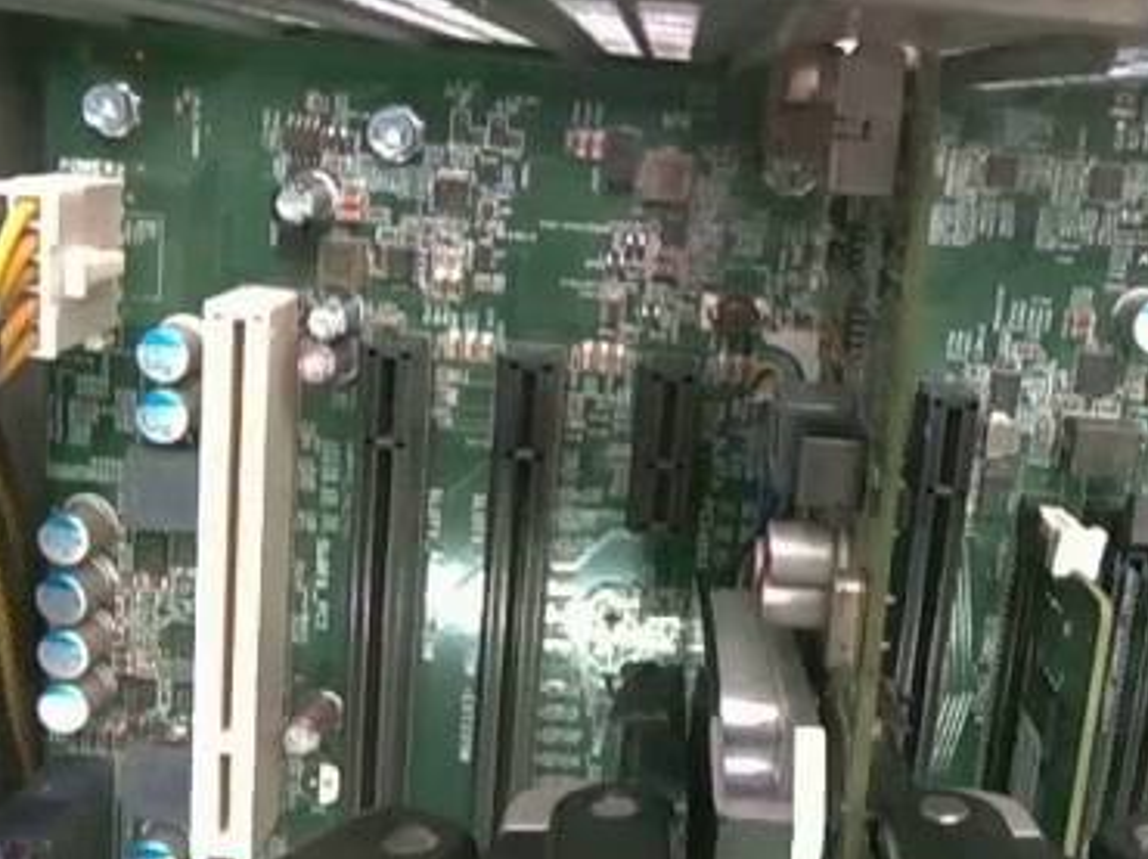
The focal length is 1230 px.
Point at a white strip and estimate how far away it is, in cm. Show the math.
Position in the image: (246, 575)
Endpoints: (197, 573), (290, 576)
Size in the image = √((290 − 197)² + (576 − 573)²) = 93 px
Real size ≈ 1.4 cm
Depth = focal length × real size ÷ size in the image = 1230 × 1.4 ÷ 93 = 18.5 cm
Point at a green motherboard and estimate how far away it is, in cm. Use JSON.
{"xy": [507, 203], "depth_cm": 18.2}
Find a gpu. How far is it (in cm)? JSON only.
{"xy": [771, 792], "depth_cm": 12.0}
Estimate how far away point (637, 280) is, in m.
0.184
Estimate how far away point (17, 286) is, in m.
0.155
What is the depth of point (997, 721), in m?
0.191
